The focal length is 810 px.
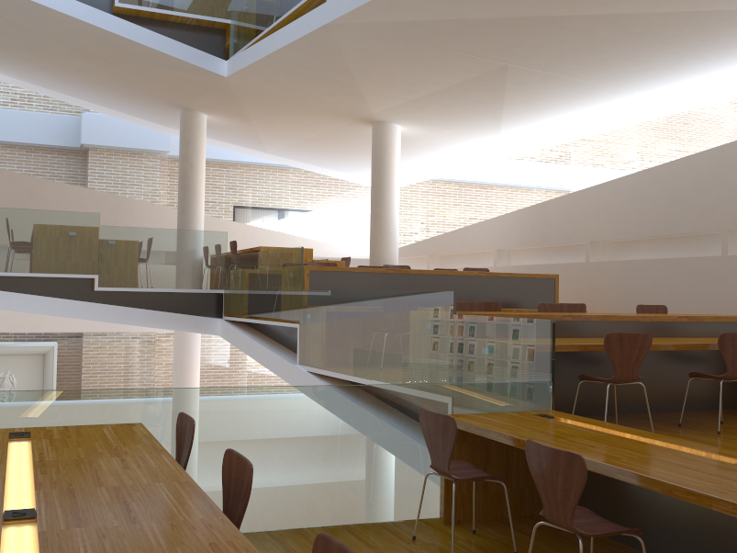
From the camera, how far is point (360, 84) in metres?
10.0

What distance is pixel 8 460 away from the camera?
3253 millimetres

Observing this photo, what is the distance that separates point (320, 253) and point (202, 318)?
5.61m

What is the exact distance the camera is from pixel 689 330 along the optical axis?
6.80 m

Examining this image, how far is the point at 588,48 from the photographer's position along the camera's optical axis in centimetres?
794

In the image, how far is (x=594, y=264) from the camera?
33.7 ft

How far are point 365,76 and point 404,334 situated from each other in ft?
13.9

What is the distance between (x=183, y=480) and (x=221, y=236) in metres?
8.01

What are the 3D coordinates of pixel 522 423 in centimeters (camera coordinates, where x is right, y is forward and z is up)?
(83, 437, -78)

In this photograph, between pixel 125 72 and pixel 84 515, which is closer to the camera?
pixel 84 515

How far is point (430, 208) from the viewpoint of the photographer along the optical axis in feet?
48.1

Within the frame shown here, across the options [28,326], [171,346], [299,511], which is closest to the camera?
[299,511]

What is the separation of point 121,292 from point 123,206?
4491mm

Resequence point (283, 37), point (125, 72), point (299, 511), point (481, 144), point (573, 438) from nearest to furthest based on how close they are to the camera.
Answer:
point (573, 438) → point (299, 511) → point (283, 37) → point (125, 72) → point (481, 144)

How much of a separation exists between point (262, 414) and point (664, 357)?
3.74 metres

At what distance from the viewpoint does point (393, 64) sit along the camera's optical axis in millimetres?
9053

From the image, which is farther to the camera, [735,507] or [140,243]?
[140,243]

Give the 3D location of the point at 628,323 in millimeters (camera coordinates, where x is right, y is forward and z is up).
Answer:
(2087, 6548, -379)

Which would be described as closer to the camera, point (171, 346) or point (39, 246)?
point (39, 246)

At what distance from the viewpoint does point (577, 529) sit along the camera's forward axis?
122 inches

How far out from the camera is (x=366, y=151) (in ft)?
46.0

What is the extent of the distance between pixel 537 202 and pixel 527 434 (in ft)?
26.3

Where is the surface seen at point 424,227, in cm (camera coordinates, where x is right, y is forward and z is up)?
(102, 1488, 90)
